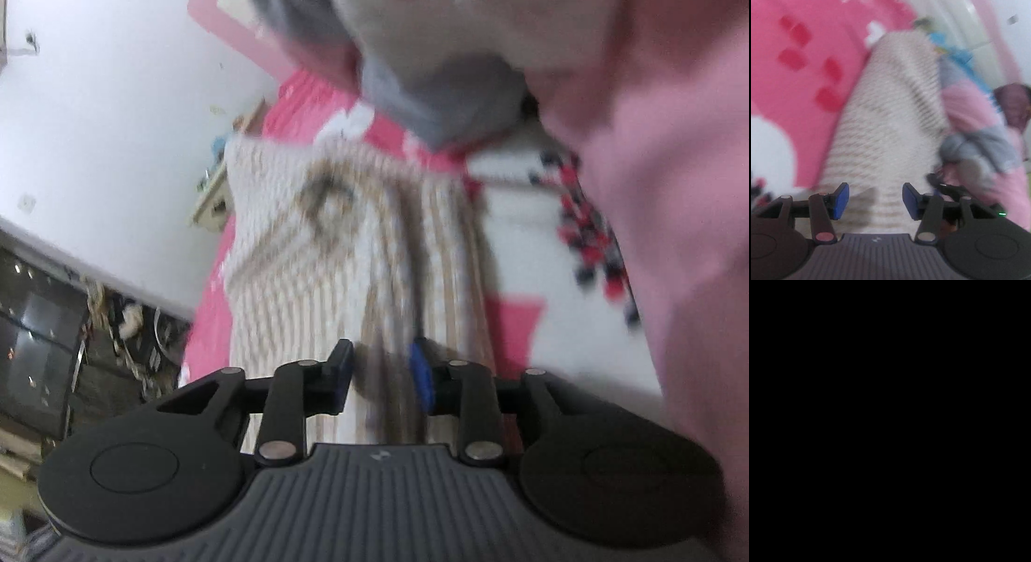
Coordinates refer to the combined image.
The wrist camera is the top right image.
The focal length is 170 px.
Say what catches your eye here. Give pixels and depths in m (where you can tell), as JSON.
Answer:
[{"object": "cream-and-tan striped knit garment", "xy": [886, 118], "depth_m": 0.236}, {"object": "grey cuff", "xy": [976, 148]}, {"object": "pink bedspread", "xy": [766, 64], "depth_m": 0.145}]

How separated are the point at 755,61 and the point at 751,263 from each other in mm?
195

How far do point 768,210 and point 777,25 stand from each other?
234 millimetres

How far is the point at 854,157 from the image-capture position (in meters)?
0.184

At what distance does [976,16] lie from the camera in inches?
31.52

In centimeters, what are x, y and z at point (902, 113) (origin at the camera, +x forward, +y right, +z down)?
(26.6, 1.9, -4.2)

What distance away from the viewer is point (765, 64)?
5.68 inches

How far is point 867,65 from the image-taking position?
0.281 meters

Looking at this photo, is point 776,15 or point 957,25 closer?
point 776,15

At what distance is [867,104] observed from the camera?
22.6cm

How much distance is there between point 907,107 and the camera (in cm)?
27.8

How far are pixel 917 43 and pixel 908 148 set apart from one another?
224mm

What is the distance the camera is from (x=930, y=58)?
1.079 ft

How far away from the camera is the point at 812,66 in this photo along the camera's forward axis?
0.662ft

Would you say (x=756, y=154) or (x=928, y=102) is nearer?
(x=756, y=154)

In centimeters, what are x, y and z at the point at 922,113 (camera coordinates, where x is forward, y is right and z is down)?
(30.5, 5.7, -4.9)

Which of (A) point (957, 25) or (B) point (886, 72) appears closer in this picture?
(B) point (886, 72)

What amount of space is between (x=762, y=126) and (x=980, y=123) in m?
0.433
